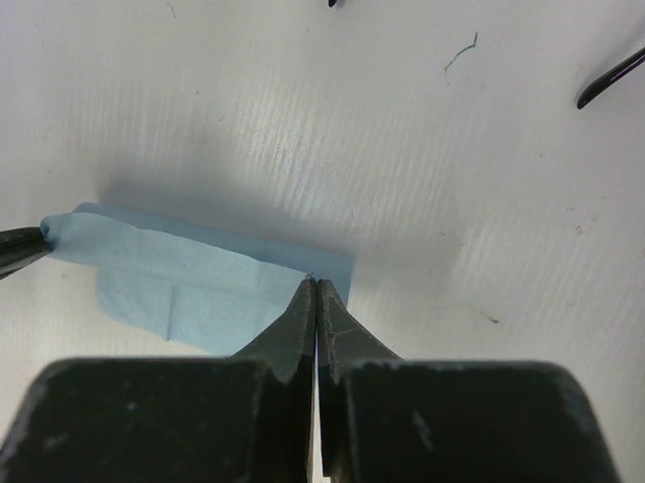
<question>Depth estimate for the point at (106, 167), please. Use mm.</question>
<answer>199 millimetres</answer>
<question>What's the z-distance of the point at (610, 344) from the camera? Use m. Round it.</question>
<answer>0.16 metres</answer>
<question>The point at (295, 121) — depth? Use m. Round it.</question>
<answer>0.17 metres</answer>
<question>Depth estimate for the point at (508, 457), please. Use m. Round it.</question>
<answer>0.03 metres</answer>
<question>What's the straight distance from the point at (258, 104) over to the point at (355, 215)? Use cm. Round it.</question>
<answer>7 centimetres</answer>
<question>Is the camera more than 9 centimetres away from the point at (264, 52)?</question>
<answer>yes</answer>
